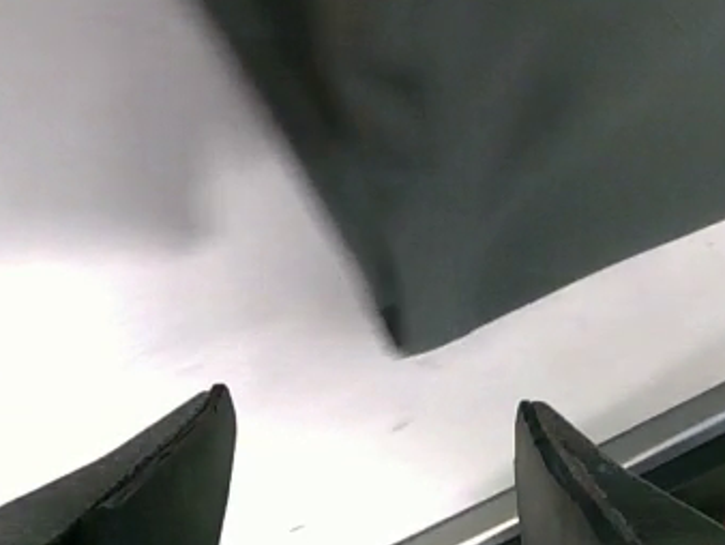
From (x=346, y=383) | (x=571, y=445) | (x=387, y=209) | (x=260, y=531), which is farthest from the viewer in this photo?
(x=260, y=531)

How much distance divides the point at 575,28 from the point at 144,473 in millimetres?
109

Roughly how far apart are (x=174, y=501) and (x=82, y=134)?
7.4cm

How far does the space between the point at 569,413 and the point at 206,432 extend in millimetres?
146

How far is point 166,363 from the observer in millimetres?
196

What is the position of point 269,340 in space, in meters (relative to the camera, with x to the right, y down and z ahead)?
(-0.022, 0.016, 0.198)

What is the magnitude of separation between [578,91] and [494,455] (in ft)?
0.411

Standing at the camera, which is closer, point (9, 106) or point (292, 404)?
point (9, 106)

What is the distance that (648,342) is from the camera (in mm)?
233

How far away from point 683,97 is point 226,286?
104 mm

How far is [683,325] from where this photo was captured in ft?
0.760

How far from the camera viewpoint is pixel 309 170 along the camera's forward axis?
166mm

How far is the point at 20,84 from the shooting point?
14.6cm

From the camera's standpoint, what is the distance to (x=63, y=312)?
18.0 centimetres

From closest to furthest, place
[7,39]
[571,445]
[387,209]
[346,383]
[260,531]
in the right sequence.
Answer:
[571,445]
[7,39]
[387,209]
[346,383]
[260,531]

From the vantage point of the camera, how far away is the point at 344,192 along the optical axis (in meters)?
0.166

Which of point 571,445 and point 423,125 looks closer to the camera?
point 571,445

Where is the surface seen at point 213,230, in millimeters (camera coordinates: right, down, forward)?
(-30, -8, 175)

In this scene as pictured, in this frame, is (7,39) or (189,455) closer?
(189,455)

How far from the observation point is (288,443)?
0.737ft

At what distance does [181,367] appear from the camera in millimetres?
198

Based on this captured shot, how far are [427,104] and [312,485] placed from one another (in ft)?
0.430

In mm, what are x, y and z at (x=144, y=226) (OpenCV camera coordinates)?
(-43, -9, 170)
